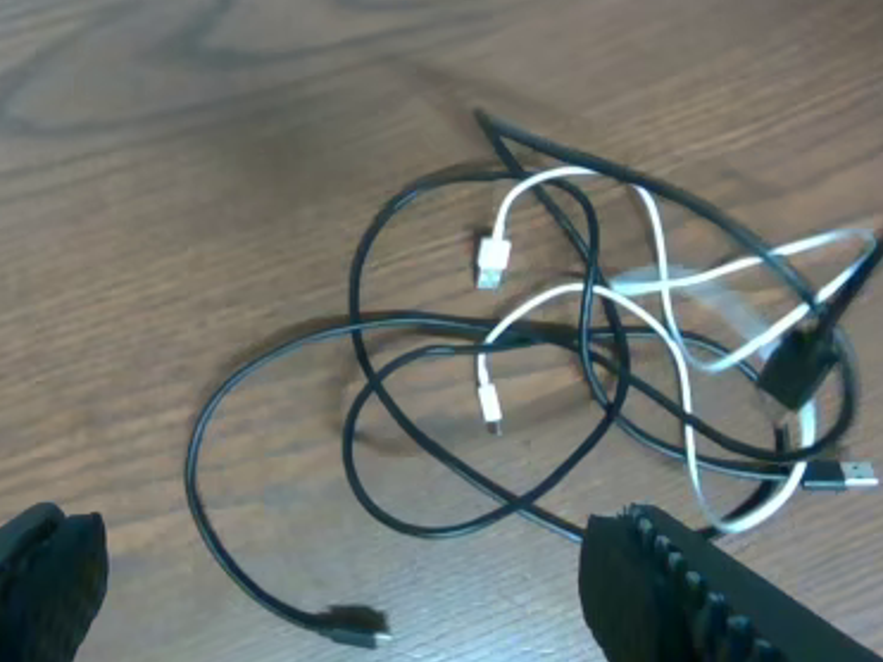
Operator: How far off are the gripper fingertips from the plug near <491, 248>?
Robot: The gap between the jaw tips and the plug near <491, 248> is about 12.1 in.
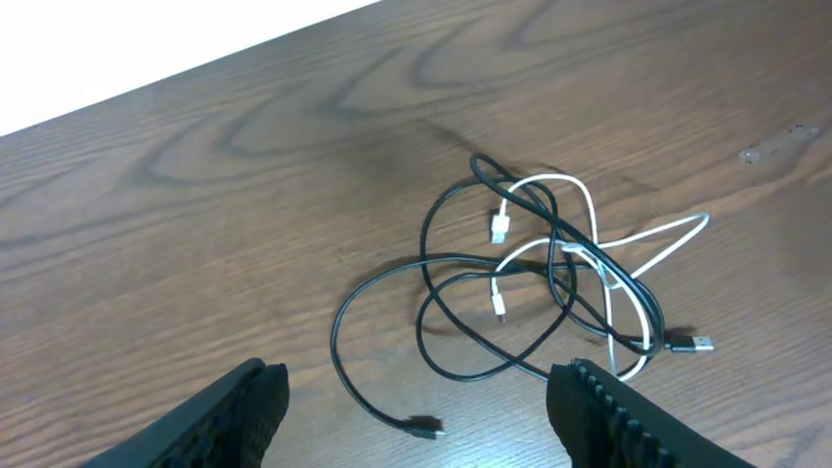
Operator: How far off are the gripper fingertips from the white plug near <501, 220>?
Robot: The gap between the jaw tips and the white plug near <501, 220> is about 11.9 in.
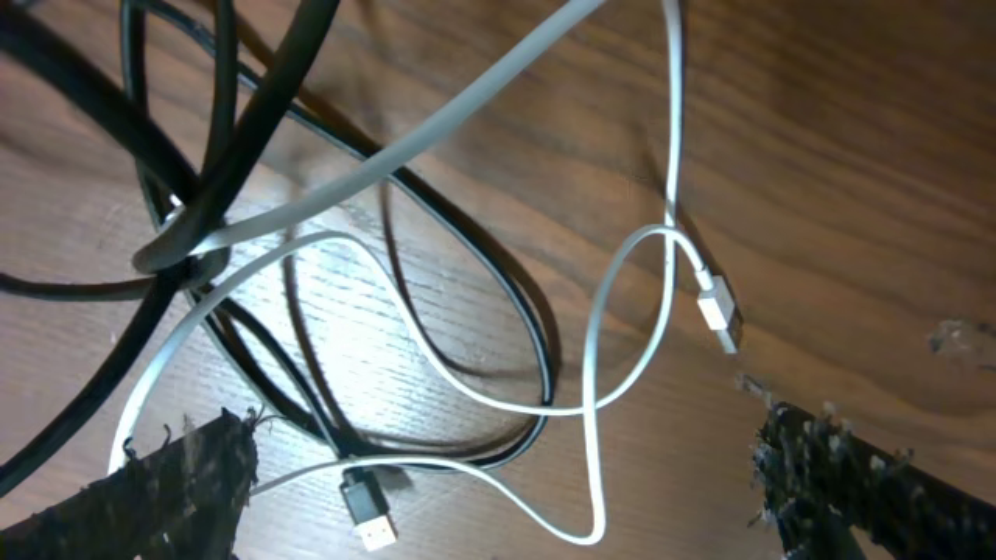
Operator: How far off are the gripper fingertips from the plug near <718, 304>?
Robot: The gap between the jaw tips and the plug near <718, 304> is about 4.7 in.
